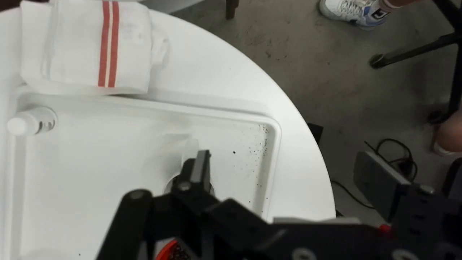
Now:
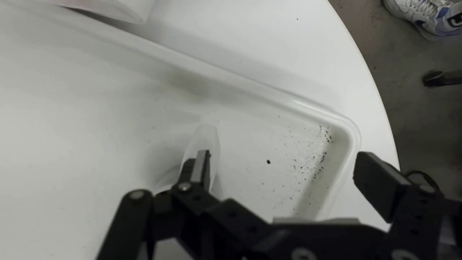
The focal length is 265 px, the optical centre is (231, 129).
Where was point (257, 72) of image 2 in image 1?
[215, 103]
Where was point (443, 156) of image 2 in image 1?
[404, 122]
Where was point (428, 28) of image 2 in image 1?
[361, 23]
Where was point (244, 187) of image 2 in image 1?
[224, 170]
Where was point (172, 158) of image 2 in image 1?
[178, 163]
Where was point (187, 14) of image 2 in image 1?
[168, 81]
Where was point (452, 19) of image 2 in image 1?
[374, 14]
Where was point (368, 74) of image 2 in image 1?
[279, 89]
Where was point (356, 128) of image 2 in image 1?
[277, 122]
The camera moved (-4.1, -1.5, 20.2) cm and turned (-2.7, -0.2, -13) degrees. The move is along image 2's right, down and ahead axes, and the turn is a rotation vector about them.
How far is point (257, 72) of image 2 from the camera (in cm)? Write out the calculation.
Same point in image 1: (215, 103)
Lens distortion: small
Corrected for the turn = (215, 103) rotated by (2.7, 0.2, 13) degrees = (224, 88)
Disparity in x = 224 - 257 = -33 px
Pixels from centre = 224 - 231 = -7 px
Depth = (focal length * move right - pixels from centre * move ahead) / disparity = (265 * (-4.1) - (-7) * 20.2) / (-33) = (-1086.5 - (-141.4)) / (-33) = -945.1 / (-33) = 28.6 cm
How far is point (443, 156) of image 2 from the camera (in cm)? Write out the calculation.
Same point in image 1: (404, 122)
Lens distortion: small
Corrected for the turn = (404, 122) rotated by (2.7, 0.2, 13) degrees = (404, 149)
Disparity in x = 404 - 443 = -39 px
Pixels from centre = 404 - 231 = 173 px
Depth = (focal length * move right - pixels from centre * move ahead) / disparity = (265 * (-4.1) - 173 * 20.2) / (-39) = (-1086.5 - 3494.6) / (-39) = -4581.1 / (-39) = 117.5 cm
